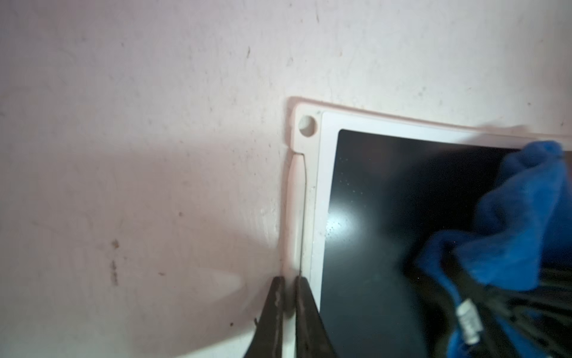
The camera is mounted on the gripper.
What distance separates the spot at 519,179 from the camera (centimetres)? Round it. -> 9cm
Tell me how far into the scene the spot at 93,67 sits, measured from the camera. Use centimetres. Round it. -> 7cm
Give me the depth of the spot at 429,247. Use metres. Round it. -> 0.11m
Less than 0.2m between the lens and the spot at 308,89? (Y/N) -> Y
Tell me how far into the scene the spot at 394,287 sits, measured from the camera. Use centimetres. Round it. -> 11cm
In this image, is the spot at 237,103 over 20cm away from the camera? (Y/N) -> N
